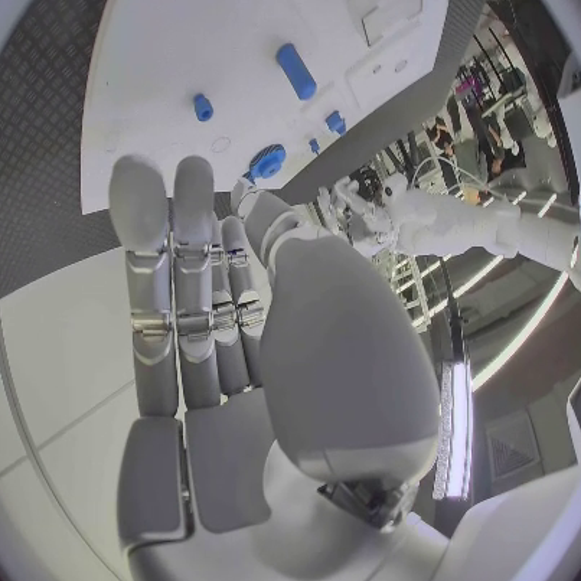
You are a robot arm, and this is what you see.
> What's the distance from my viewpoint to pixel 389,88 in centimeters? Roughly is fine.
22 cm
> Where along the depth axis is pixel 238,134, counting from the camera in centimeters? Roughly is fine.
19 cm
> What distance is pixel 395,129 from the camera at in centimeters? Roughly is fine.
44 cm
> From this vantage point, how far off is pixel 316,167 in centimeters? Roughly is fine.
45 cm
> Of pixel 267,160 and pixel 420,104, is the latter farther from the camera? Return a boolean.
true
> Along the viewing direction, how far away is pixel 400,103 in centimeters? Roughly is fine.
29 cm
> how far apart pixel 389,88 and pixel 395,129
Answer in centimeters. Roughly is fine.
28 cm
